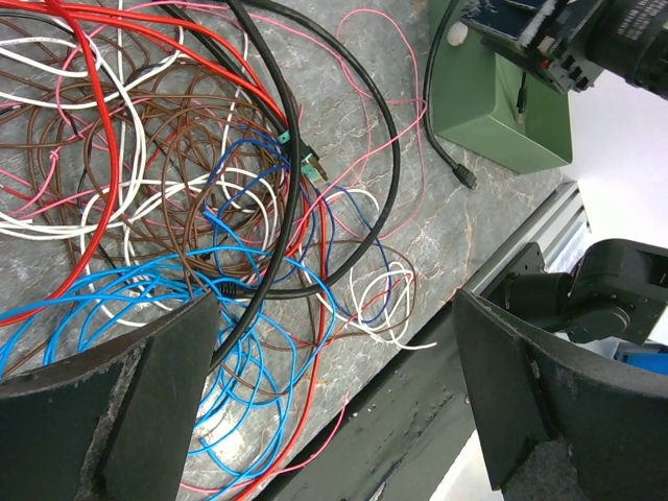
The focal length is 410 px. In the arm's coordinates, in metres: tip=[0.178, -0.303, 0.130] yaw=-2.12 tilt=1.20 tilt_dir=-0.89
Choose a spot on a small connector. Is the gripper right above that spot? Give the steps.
Small connector: pixel (467, 177)
Spot straight below the gripper: (205, 313)
Gap right in the image ≈ 0.271 m
Gap up in the image ≈ 0.149 m
Image right, in the arm's axes = (cos(yaw), sin(yaw)) = (cos(-2.12), sin(-2.12)) = (-0.522, -0.853)
Image up, in the arm's axes = (-sin(yaw), cos(yaw)) = (0.853, -0.522)
Move = gap right · image right + gap up · image up = 0.271 · (-0.522, -0.853) + 0.149 · (0.853, -0.522) = (-0.014, -0.309) m
Target = tip + move = (0.178, -0.303) + (-0.014, -0.309) = (0.164, -0.612) m
Distance to move = √((-0.014)² + (-0.309)²) = 0.309 m
Lined up (within 0.02 m)? 0.309 ≥ 0.02, so no
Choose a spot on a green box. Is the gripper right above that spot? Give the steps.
Green box: pixel (476, 84)
Spot straight below the gripper: (205, 313)
Gap right in the image ≈ 0.208 m
Gap up in the image ≈ 0.206 m
Image right, in the arm's axes = (cos(yaw), sin(yaw)) = (cos(-2.12), sin(-2.12)) = (-0.522, -0.853)
Image up, in the arm's axes = (-sin(yaw), cos(yaw)) = (0.853, -0.522)
Move = gap right · image right + gap up · image up = 0.208 · (-0.522, -0.853) + 0.206 · (0.853, -0.522) = (0.067, -0.285) m
Target = tip + move = (0.178, -0.303) + (0.067, -0.285) = (0.245, -0.588) m
Distance to move = √(0.067² + (-0.285)²) = 0.293 m
Lined up (within 0.02 m)? 0.293 ≥ 0.02, so no
